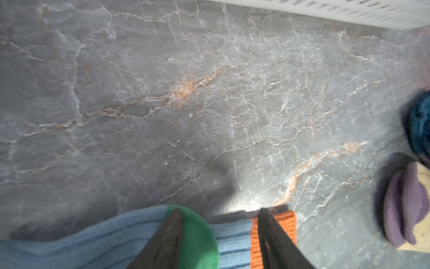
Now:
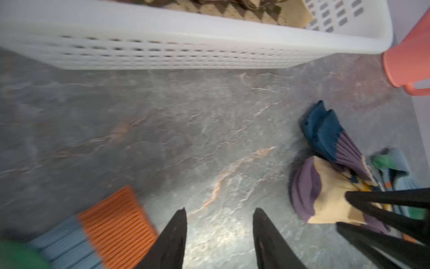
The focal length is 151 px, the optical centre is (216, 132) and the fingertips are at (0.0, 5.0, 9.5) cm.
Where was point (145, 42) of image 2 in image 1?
out of view
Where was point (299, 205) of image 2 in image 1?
[395, 226]
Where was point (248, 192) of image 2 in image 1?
[327, 196]
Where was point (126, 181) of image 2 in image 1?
[185, 161]
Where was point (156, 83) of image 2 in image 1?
[231, 28]
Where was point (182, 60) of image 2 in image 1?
out of view
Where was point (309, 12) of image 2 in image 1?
out of view
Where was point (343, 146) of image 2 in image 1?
out of view
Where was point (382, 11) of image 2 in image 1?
out of view
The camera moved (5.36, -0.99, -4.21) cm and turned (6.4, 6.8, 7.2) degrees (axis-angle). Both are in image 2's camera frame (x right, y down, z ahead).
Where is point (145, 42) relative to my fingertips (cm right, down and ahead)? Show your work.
In image 1: out of view, so can't triangulate
Depth ≈ 9.0 cm
Right of the camera ≈ -4.3 cm
Down from the camera ≈ -5.1 cm
Offset = (right, down, depth) − fingertips = (-4.3, -5.1, 9.0) − (0.0, 5.0, 9.5) = (-4.3, -10.1, -0.5) cm
Would the fingertips close on that exact spot? no
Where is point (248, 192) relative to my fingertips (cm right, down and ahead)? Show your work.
In image 1: (327, 196)
Lens distortion: small
Without the rotation = (327, 196) rotated by (-6.4, -6.8, -7.2) degrees = (314, 198)
Parallax in x = 314 − 248 = 66 px
Pixels from centre = 314 − 216 = 98 px
Depth = (focal length × move right − pixels from centre × move ahead) ÷ parallax = (151 × 5.36 − 98 × (-4.21)) ÷ 66 = (809.36 − (-412.58)) ÷ 66 = 1221.94 ÷ 66 = 18.5 cm
Right of the camera ≈ 3.9 cm
Down from the camera ≈ 6.8 cm
Offset = (right, down, depth) − fingertips = (3.9, 6.8, 18.5) − (0.0, 5.0, 9.5) = (3.9, 1.8, 9.0) cm
Would the fingertips close on that exact spot? no
